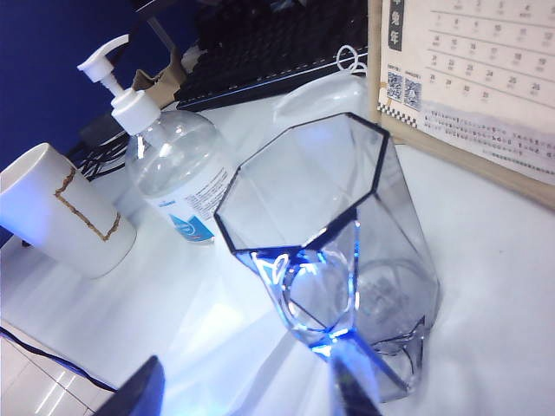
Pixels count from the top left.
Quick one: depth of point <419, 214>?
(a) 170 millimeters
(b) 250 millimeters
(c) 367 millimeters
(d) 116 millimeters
b

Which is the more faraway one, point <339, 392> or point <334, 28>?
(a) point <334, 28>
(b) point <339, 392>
a

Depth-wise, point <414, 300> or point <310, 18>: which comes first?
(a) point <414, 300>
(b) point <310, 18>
a

